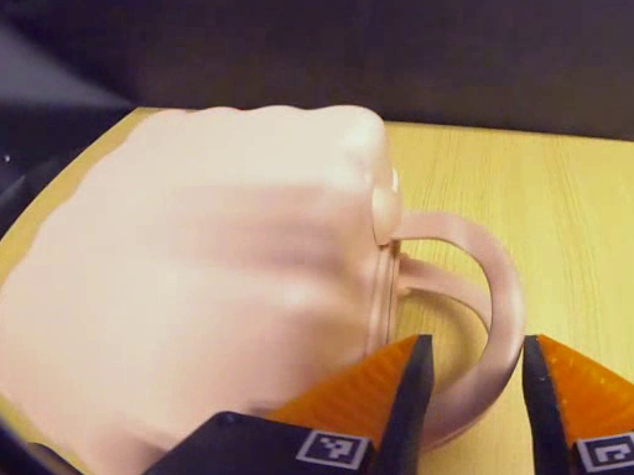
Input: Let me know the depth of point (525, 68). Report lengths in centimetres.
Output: Approx. 33.1 cm.
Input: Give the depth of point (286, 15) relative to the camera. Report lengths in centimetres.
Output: Approx. 36.3 cm.
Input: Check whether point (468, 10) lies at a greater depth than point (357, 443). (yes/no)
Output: Yes.
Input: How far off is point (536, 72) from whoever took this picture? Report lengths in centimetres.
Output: Approx. 33.0 cm.
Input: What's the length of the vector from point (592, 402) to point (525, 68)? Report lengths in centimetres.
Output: Approx. 38.4 cm.
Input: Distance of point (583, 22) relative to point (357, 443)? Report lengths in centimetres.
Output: Approx. 40.7 cm.
